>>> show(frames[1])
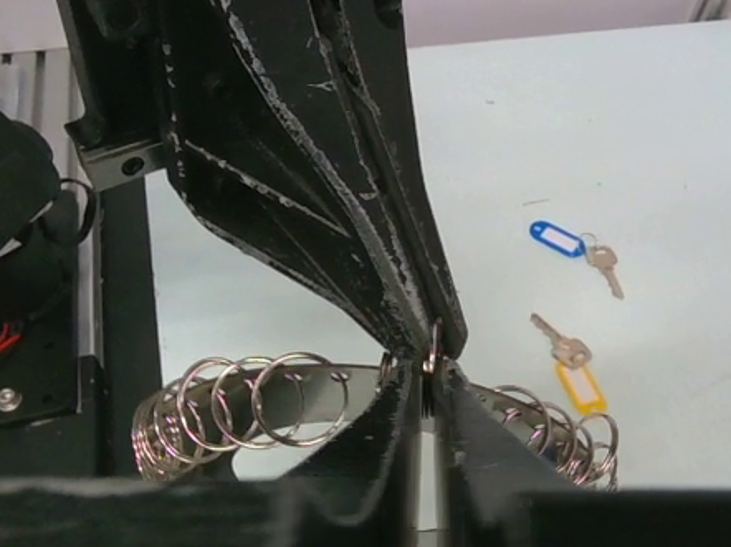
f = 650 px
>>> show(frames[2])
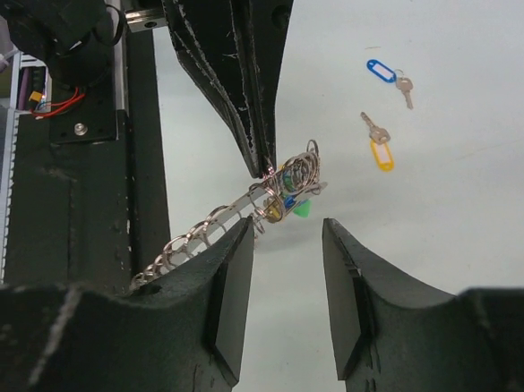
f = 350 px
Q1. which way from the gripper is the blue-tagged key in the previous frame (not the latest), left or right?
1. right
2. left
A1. 1

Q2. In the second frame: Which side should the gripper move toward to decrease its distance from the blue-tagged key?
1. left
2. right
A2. 2

